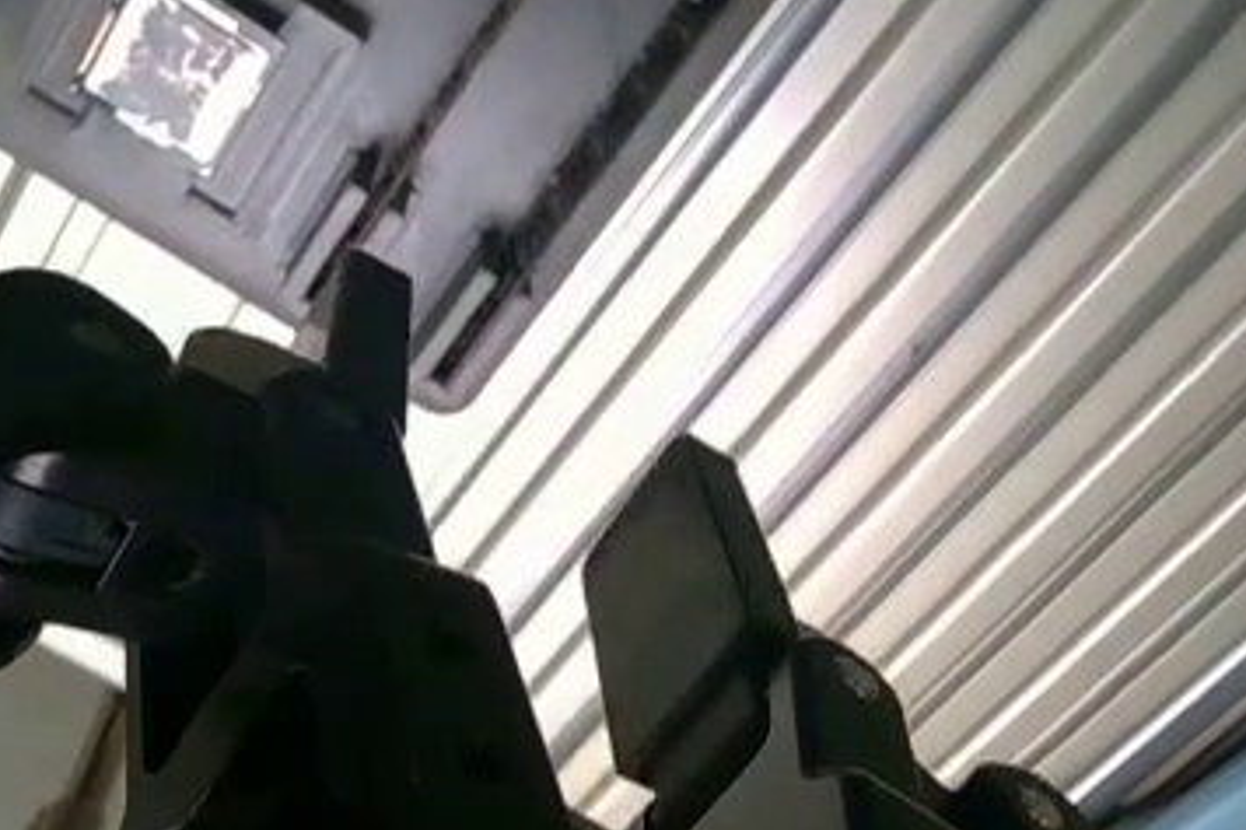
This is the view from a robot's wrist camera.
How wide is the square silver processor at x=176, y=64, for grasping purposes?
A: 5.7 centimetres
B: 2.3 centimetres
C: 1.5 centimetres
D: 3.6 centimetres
D: 3.6 centimetres
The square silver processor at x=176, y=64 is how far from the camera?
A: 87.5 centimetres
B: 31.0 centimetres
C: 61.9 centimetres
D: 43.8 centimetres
B: 31.0 centimetres
